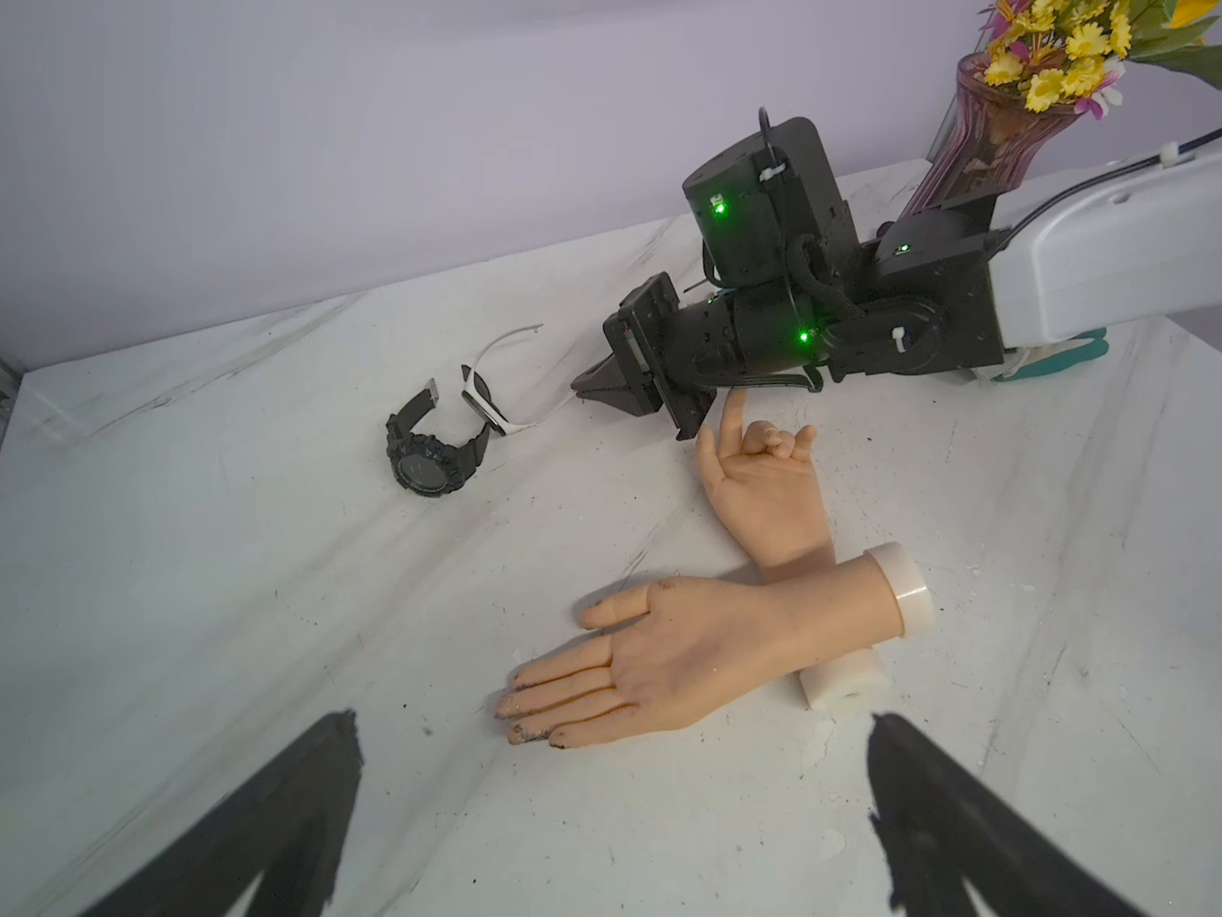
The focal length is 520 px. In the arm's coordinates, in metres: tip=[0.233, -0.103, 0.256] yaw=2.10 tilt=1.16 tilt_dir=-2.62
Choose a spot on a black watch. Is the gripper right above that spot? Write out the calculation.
Black watch: at (425, 468)
Where the gripper would land: (612, 850)
Gap right in the image: about -0.141 m
Gap up in the image: about 0.218 m
Image right, in the arm's axes = (cos(yaw), sin(yaw)) = (cos(2.10), sin(2.10)) = (-0.505, 0.863)
Image up, in the arm's axes = (-sin(yaw), cos(yaw)) = (-0.863, -0.505)
Move = gap right * image right + gap up * image up = -0.141 * (-0.505, 0.863) + 0.218 * (-0.863, -0.505) = (-0.117, -0.232) m
Target = tip + move = (0.233, -0.103) + (-0.117, -0.232) = (0.116, -0.335) m
Length of the move = sqrt((-0.117)^2 + (-0.232)^2) = 0.260 m
Lined up (within 0.02 m)? 0.260 >= 0.02, so no
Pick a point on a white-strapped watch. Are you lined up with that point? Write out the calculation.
White-strapped watch: at (485, 400)
Where the gripper would land: (612, 850)
Gap right in the image: about -0.114 m
Gap up in the image: about 0.306 m
Image right, in the arm's axes = (cos(yaw), sin(yaw)) = (cos(2.10), sin(2.10)) = (-0.505, 0.863)
Image up, in the arm's axes = (-sin(yaw), cos(yaw)) = (-0.863, -0.505)
Move = gap right * image right + gap up * image up = -0.114 * (-0.505, 0.863) + 0.306 * (-0.863, -0.505) = (-0.207, -0.253) m
Target = tip + move = (0.233, -0.103) + (-0.207, -0.253) = (0.026, -0.356) m
Length of the move = sqrt((-0.207)^2 + (-0.253)^2) = 0.327 m
Lined up (within 0.02 m)? 0.327 >= 0.02, so no
